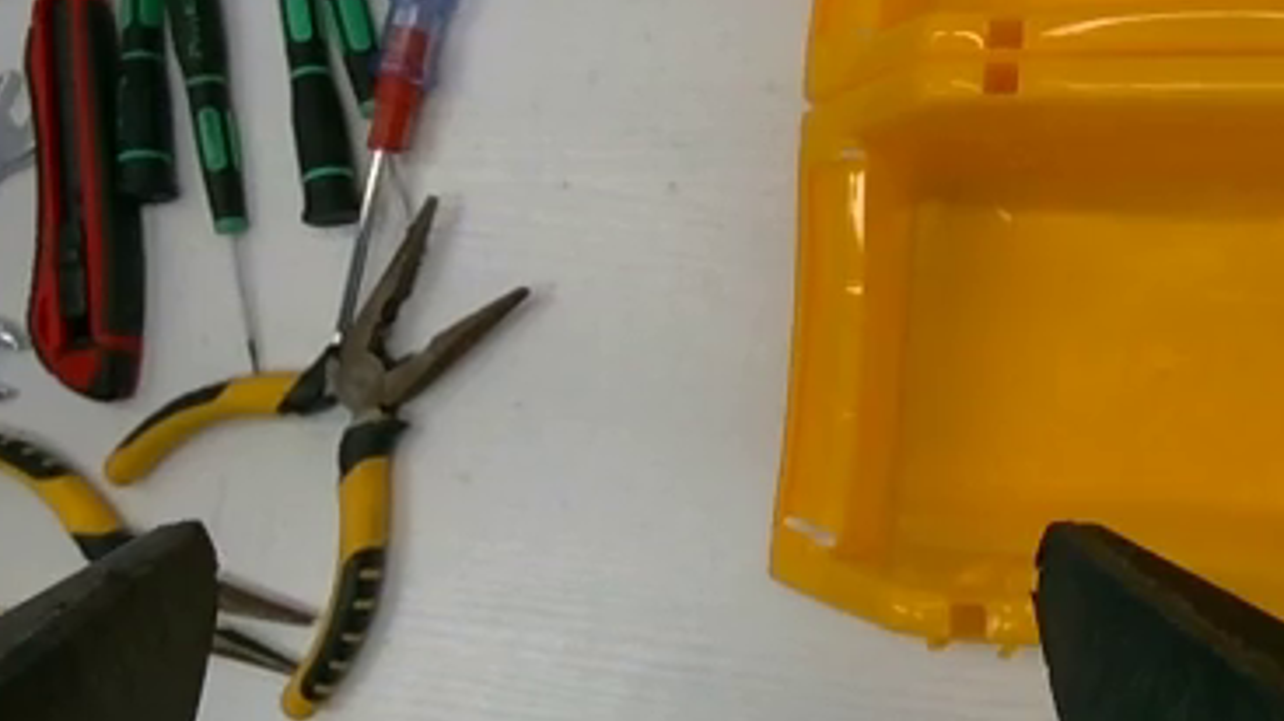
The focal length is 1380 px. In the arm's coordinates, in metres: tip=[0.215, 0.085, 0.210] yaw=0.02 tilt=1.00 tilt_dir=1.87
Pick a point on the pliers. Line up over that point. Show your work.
Pliers: at (362, 383)
Going straight down, the gripper lands at: (957, 513)
Gap right in the image ~ -0.176 m
Gap up in the image ~ 0.039 m
Image right, in the arm's axes = (cos(yaw), sin(yaw)) = (cos(0.02), sin(0.02)) = (1.000, 0.020)
Image up, in the arm's axes = (-sin(yaw), cos(yaw)) = (-0.020, 1.000)
Move = gap right * image right + gap up * image up = -0.176 * (1.000, 0.020) + 0.039 * (-0.020, 1.000) = (-0.177, 0.035) m
Goal = tip + move = (0.215, 0.085) + (-0.177, 0.035) = (0.038, 0.120) m
Length of the move = sqrt((-0.177)**2 + 0.035**2) = 0.180 m
Already lined up (within 0.02 m)? 0.180 >= 0.02, so no
